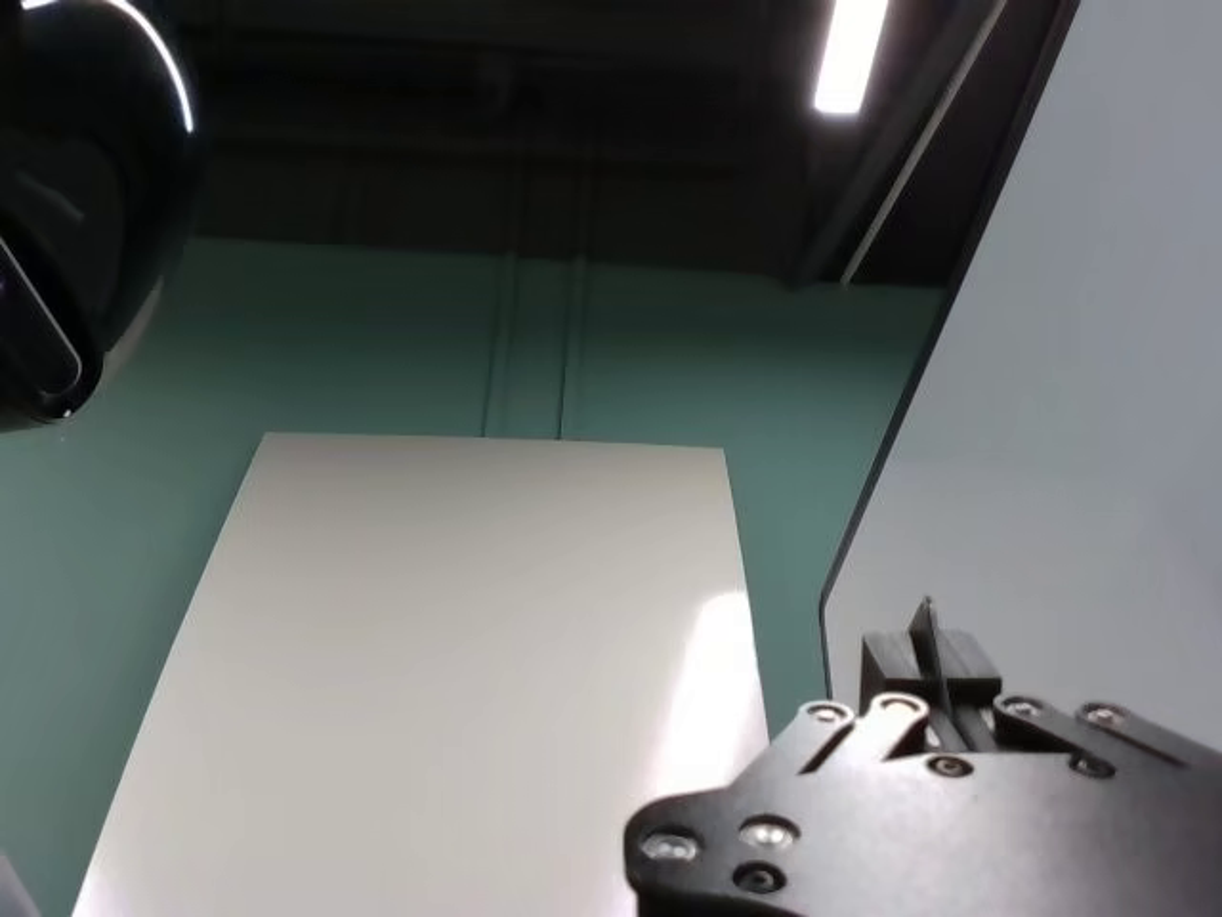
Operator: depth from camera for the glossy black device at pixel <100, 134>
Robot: 0.427 m
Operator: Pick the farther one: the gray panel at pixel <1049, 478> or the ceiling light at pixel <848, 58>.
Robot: the ceiling light
